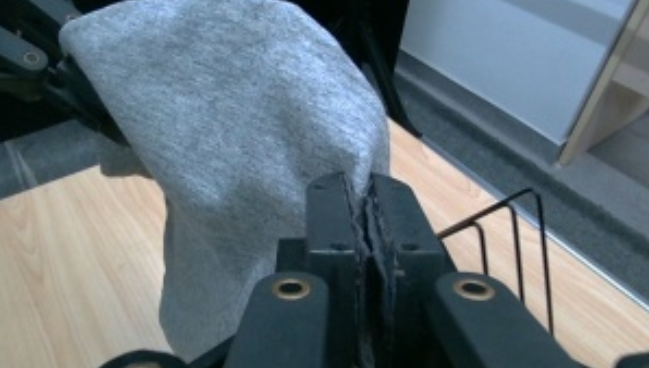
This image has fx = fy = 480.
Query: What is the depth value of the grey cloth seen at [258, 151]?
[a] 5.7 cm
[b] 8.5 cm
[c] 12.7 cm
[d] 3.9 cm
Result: [c]
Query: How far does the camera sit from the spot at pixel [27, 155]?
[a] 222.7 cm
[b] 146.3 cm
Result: [b]
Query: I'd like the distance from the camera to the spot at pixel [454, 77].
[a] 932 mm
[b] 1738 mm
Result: [b]
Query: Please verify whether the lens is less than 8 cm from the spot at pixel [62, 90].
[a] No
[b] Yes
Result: [a]
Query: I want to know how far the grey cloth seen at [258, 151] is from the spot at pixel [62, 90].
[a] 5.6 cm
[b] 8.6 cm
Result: [b]
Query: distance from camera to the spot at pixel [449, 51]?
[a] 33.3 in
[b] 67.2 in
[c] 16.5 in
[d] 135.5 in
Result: [b]
